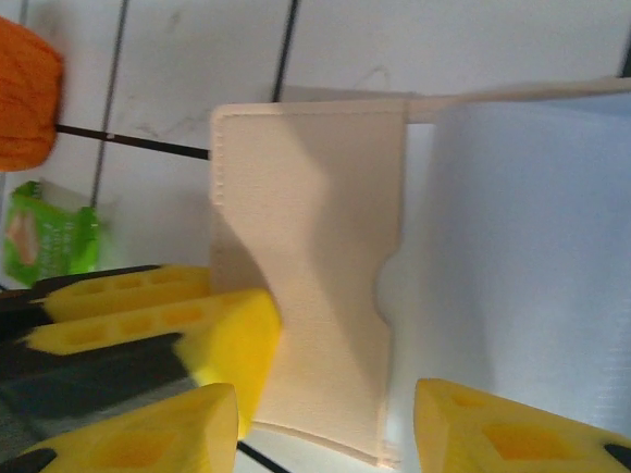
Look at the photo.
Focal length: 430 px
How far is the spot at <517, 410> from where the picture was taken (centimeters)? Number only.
7

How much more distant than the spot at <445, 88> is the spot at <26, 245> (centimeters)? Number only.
9

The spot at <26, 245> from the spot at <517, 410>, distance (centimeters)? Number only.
23

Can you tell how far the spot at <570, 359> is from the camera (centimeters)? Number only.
10

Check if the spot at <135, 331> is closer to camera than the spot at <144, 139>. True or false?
True

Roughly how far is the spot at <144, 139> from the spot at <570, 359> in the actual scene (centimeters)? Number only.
18

